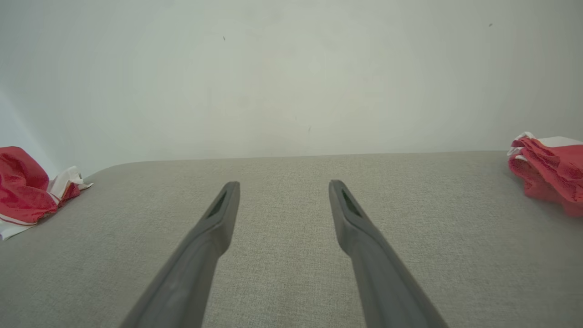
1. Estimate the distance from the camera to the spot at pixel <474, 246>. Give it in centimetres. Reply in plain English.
The depth is 22.0 cm.
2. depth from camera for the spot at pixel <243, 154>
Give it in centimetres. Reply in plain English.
The spot at pixel <243, 154> sits about 69.3 cm away.
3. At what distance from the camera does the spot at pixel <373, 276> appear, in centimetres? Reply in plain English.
6.8 cm from the camera.
